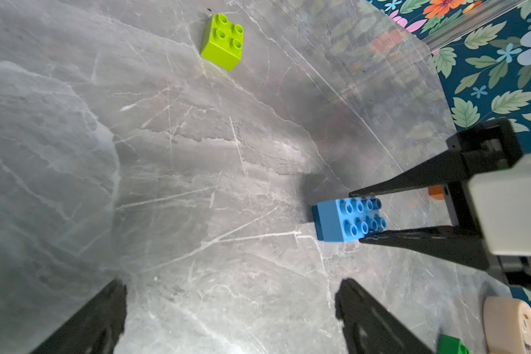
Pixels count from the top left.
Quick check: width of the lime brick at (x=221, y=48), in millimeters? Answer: Just about 36 mm.
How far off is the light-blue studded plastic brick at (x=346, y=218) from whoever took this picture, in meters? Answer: Its depth is about 0.195 m.
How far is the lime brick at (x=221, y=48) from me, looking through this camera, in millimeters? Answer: That's 196 mm.
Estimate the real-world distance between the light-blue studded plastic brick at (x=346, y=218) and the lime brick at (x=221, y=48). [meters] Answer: Estimated: 0.170 m.
